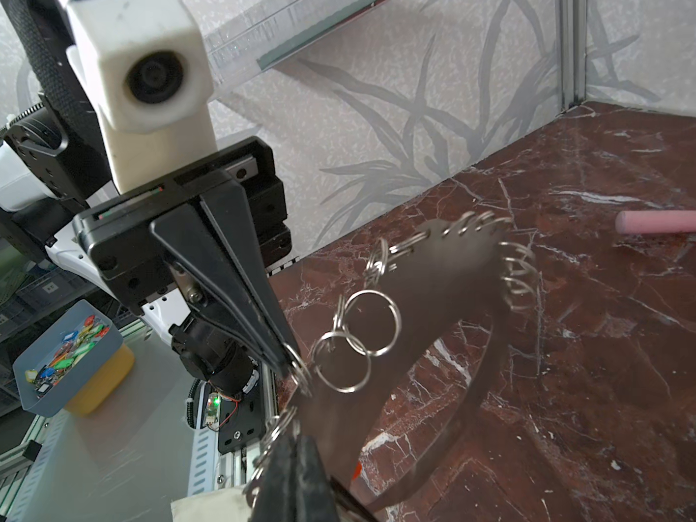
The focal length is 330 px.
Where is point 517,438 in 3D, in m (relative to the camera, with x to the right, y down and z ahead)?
(0.155, 0.156, 0.346)

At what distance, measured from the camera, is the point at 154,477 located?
1.418ft

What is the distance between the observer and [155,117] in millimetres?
102

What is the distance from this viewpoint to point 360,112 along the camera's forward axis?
676mm

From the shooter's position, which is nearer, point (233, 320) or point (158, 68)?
point (158, 68)

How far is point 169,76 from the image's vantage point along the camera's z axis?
0.098 meters

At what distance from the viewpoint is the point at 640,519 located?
28.7 centimetres

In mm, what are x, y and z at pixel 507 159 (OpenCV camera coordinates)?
(285, -178, 678)

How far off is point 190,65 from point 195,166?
0.215 ft

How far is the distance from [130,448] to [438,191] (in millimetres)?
690

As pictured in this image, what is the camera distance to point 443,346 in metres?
0.441

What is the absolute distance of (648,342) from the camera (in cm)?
37.4

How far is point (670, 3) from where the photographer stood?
571 millimetres

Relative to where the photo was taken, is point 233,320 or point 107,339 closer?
point 233,320

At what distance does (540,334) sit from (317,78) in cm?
52.4

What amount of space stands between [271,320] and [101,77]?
0.092m

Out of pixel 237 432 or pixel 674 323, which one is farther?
pixel 237 432
